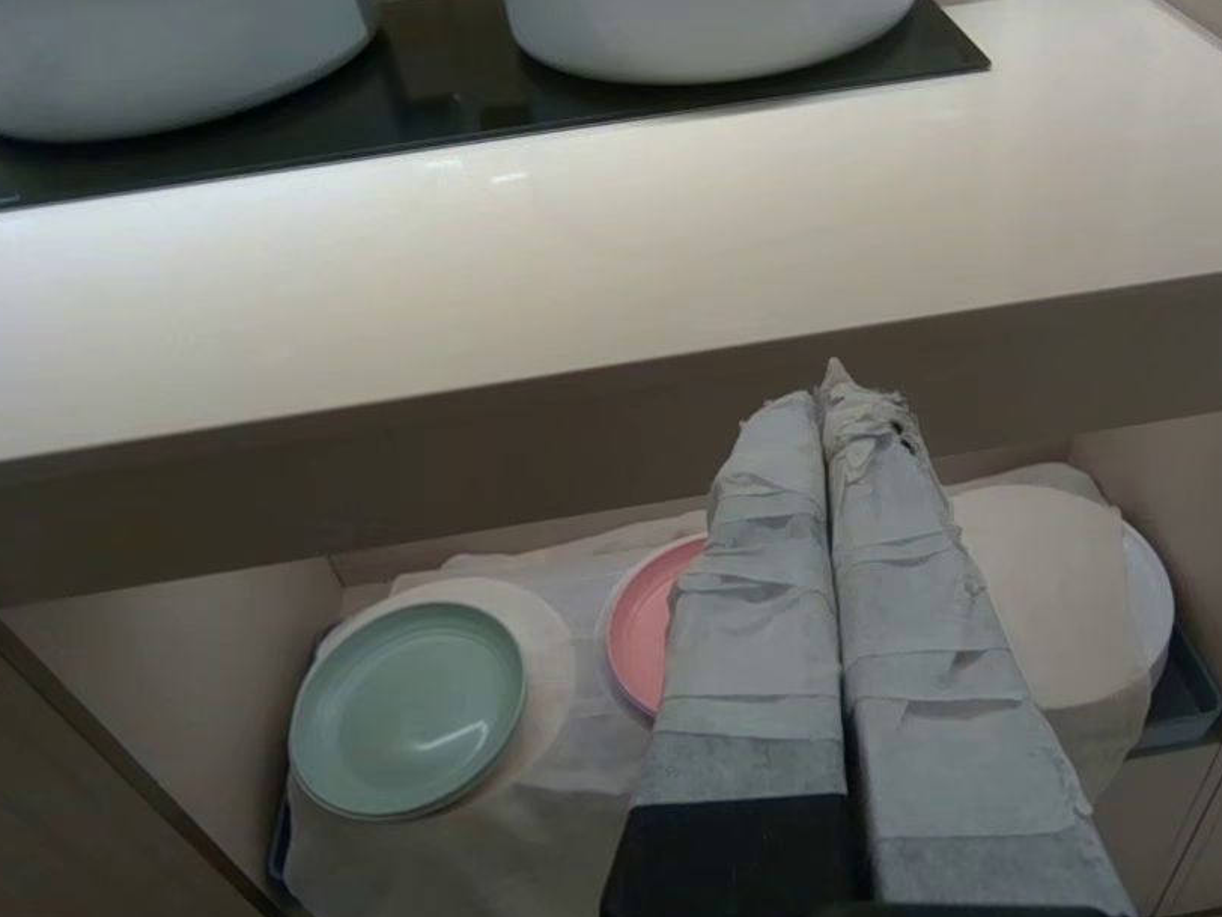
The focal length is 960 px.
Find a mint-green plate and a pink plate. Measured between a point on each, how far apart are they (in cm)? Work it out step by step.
Mint-green plate: pixel (413, 693), depth ≈ 80.0 cm
Pink plate: pixel (640, 603), depth ≈ 84.3 cm
Difference across the image ≈ 19.8 cm
Depth difference = 84.3 − 80.0 = 4.3 cm
Distance = √(difference across the image² + depth difference²) = √(19.8² + 4.3²) = 20.3 cm
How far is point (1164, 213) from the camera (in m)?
0.49
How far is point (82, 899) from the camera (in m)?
0.67
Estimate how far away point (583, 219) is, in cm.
54.0
